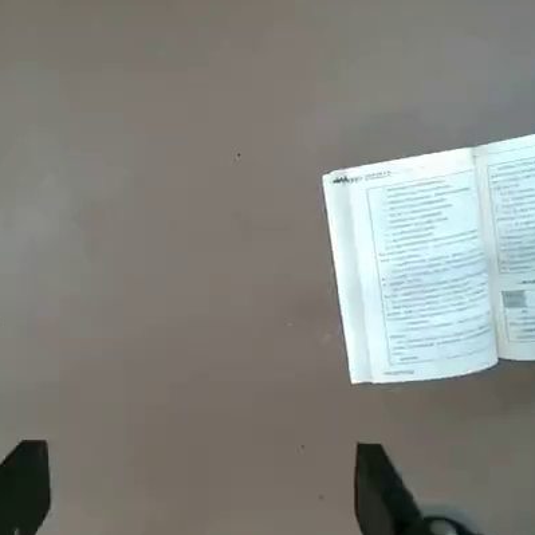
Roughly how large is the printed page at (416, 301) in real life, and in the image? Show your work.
True span ≈ 23.3 cm
Edge pixels: (397, 161), (427, 378)
Apparent span = √((427 - 397)² + (378 - 161)²) = 219 px
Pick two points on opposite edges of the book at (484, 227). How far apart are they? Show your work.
True span ≈ 23.9 cm
Edge pixels: (470, 147), (508, 358)
Apparent span = √((508 - 470)² + (358 - 147)²) = 214 px
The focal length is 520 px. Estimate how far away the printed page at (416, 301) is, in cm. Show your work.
Distance from the camera = focal length · true span / apparent span = 520 · 23.3 / 219 = 55.3 cm
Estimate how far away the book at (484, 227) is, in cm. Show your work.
Distance from the camera = focal length · true span / apparent span = 520 · 23.9 / 214 = 58.1 cm
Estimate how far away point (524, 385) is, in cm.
60.3
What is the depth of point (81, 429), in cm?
59.2
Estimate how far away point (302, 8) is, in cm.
53.8
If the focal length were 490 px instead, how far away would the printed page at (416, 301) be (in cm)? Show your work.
Distance from the camera = focal length · true span / apparent span = 490 · 23.3 / 219 = 52.1 cm
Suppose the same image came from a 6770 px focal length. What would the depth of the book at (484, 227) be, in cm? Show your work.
Distance from the camera = focal length · true span / apparent span = 6770 · 23.9 / 214 = 756.1 cm
